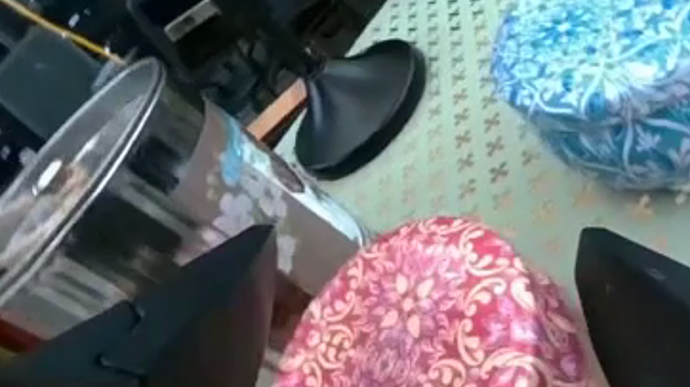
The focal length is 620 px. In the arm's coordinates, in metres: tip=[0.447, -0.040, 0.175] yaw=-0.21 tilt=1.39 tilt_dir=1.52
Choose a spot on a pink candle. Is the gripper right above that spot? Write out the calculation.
Pink candle: at (420, 340)
Spot straight below the gripper: (438, 265)
Offset right in the image ~ -0.006 m
Offset up in the image ~ -0.012 m
Image right, in the arm's axes = (cos(yaw), sin(yaw)) = (cos(-0.21), sin(-0.21)) = (0.978, -0.208)
Image up, in the arm's axes = (-sin(yaw), cos(yaw)) = (0.208, 0.978)
Move = offset right * image right + offset up * image up = -0.006 * (0.978, -0.208) + (-0.012) * (0.208, 0.978) = (-0.008, -0.010) m
New position = tip + move = (0.447, -0.040) + (-0.008, -0.010) = (0.439, -0.050) m
Length of the move = sqrt((-0.008)**2 + (-0.010)**2) = 0.013 m
Lined up (within 0.02 m)? 0.013 < 0.02, so yes
